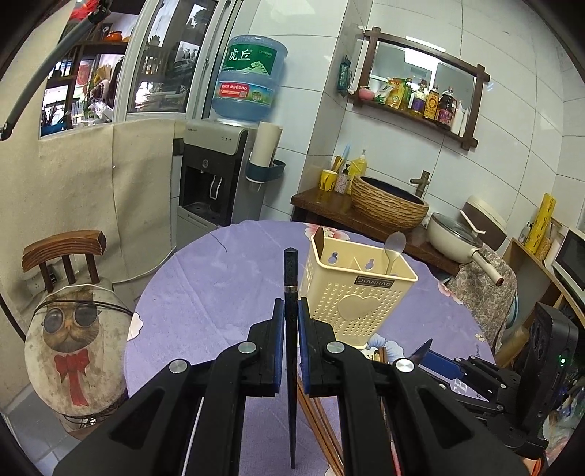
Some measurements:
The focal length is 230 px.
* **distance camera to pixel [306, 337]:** 0.09 m
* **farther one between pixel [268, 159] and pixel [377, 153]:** pixel [377, 153]
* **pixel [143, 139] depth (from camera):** 0.66 m
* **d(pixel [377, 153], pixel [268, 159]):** 0.69 m
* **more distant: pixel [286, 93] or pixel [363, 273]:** pixel [286, 93]
